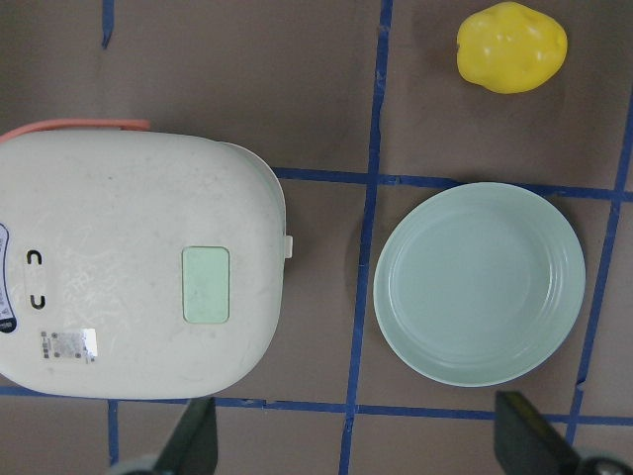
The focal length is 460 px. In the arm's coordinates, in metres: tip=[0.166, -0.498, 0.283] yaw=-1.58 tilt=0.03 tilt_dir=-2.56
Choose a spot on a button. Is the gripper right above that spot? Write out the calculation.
Button: at (205, 264)
Spot straight below the gripper: (326, 256)
Offset right in the image ≈ -0.072 m
Offset up in the image ≈ 0.030 m
Image right, in the arm's axes = (cos(yaw), sin(yaw)) = (cos(-1.58), sin(-1.58)) = (-0.009, -1.000)
Image up, in the arm's axes = (-sin(yaw), cos(yaw)) = (1.000, -0.009)
Move = offset right × image right + offset up × image up = -0.072 × (-0.009, -1.000) + 0.030 × (1.000, -0.009) = (0.031, 0.072) m
Target = tip + move = (0.166, -0.498) + (0.031, 0.072) = (0.197, -0.426) m
Length of the move = √(0.031² + 0.072²) = 0.078 m
Lined up (within 0.02 m)? 0.078 ≥ 0.02, so no
